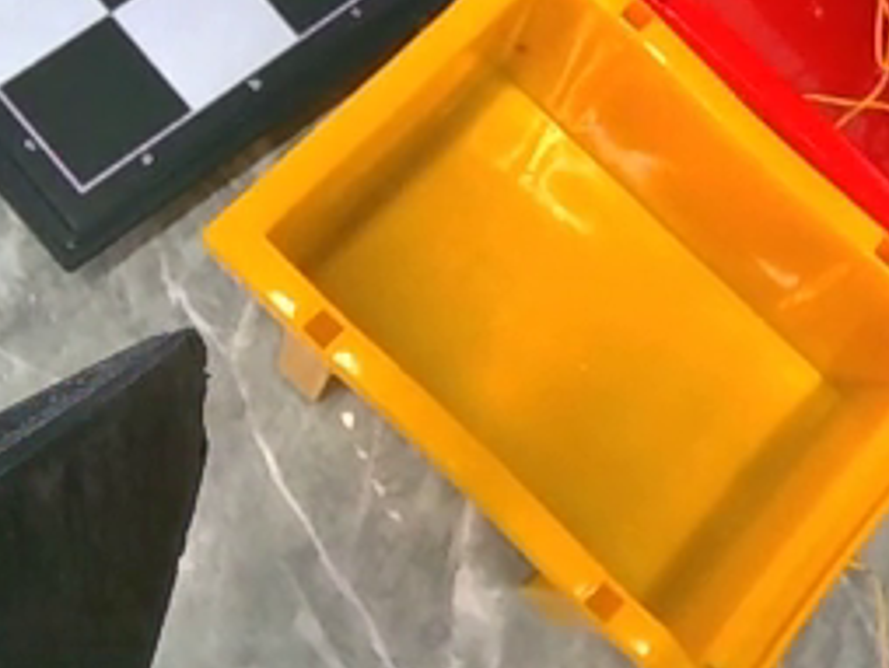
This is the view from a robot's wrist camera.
Q: I'm about to grab the yellow bin. How wide is it? Roughly is fine.
A: 12 centimeters
Q: Tell me the distance from the camera to the yellow bin. Roughly is fine.
A: 41 centimeters
Q: Could you tell me how long the yellow bin is in the real world? Roughly is fine.
A: 18 centimeters
